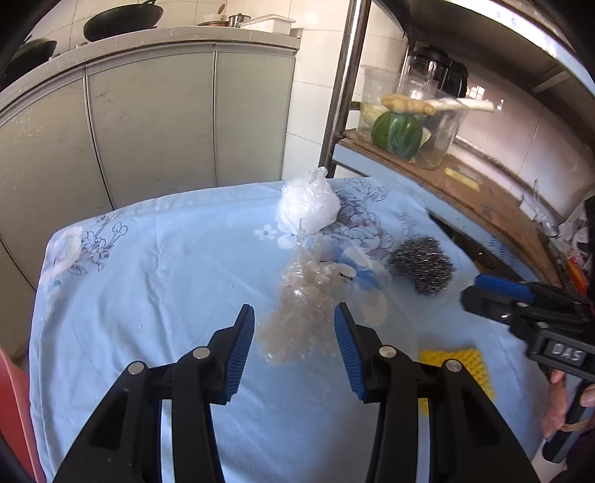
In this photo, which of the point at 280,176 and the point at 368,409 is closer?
the point at 368,409

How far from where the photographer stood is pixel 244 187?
268mm

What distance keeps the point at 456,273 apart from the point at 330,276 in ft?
0.600

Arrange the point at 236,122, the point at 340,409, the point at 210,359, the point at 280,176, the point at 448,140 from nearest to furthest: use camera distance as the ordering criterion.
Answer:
the point at 210,359, the point at 340,409, the point at 448,140, the point at 236,122, the point at 280,176

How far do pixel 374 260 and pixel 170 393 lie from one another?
0.218 meters

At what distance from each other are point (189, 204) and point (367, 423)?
26.8 cm

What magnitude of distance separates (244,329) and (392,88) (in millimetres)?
414

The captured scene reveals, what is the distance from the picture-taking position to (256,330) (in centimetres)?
16.3

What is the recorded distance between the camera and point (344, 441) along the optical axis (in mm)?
109

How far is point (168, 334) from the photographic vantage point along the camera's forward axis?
14.5cm

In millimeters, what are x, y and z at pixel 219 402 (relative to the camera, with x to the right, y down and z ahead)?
(-26, 52, 64)

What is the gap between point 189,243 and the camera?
209mm

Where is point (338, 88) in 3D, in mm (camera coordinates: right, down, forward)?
(77, -298, 334)

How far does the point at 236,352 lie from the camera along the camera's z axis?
0.271 ft

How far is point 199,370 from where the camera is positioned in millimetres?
66

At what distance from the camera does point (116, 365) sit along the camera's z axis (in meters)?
0.116

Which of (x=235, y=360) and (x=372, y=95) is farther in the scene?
(x=372, y=95)

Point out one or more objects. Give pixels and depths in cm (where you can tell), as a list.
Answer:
- steel wool scrubber (422, 266): 19.4 cm
- blue flowered tablecloth (149, 282): 17.2 cm
- white knotted plastic bag (307, 206): 21.0 cm
- crumpled clear plastic wrap (301, 316)
